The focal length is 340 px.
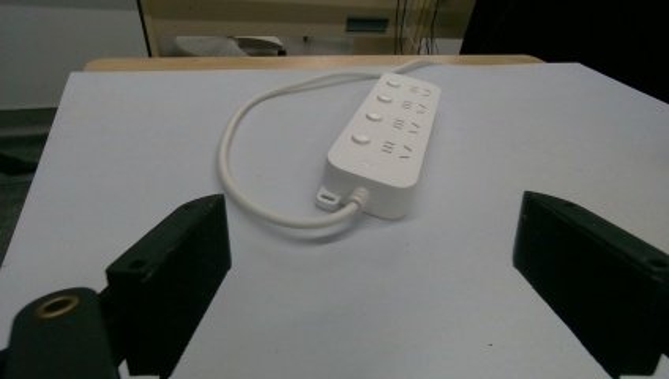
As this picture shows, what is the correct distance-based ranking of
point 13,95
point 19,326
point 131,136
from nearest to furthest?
point 19,326
point 131,136
point 13,95

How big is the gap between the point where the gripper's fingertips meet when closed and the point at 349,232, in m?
0.12

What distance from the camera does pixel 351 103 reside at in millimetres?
382

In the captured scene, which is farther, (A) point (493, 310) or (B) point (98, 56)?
(B) point (98, 56)

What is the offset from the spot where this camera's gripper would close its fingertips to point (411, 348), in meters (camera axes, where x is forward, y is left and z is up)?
(0.064, -0.030, -0.075)

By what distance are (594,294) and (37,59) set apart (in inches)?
61.37

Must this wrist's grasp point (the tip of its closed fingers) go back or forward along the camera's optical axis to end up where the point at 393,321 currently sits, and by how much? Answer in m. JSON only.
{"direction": "forward", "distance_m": 0.074}

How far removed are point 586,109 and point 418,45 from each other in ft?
4.55

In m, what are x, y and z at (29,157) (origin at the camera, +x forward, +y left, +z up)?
(1.138, 1.024, 0.109)

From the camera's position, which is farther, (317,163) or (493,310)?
(317,163)

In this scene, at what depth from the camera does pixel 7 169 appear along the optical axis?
3.484ft

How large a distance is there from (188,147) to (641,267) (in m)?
0.29

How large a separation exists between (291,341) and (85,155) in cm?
21.4

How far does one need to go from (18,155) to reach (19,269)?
1.31 meters

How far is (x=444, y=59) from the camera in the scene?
61.8cm

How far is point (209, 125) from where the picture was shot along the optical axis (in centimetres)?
31.0

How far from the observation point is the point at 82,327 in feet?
0.17

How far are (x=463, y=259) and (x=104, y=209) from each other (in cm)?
23.8

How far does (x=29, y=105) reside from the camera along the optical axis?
3.945ft

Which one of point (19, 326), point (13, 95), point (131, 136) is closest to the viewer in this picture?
point (19, 326)

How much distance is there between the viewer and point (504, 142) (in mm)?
364

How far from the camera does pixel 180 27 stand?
128.7 centimetres

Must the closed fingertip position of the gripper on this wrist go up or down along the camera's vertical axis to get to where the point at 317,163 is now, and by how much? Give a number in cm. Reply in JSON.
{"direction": "up", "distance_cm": 3.0}

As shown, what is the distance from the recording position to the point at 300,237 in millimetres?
225

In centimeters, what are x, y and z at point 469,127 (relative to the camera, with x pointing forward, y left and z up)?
(38.1, -15.0, 7.0)

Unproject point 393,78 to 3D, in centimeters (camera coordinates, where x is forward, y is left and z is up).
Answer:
(37.8, -6.5, 12.3)

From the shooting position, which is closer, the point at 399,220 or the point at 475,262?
the point at 475,262
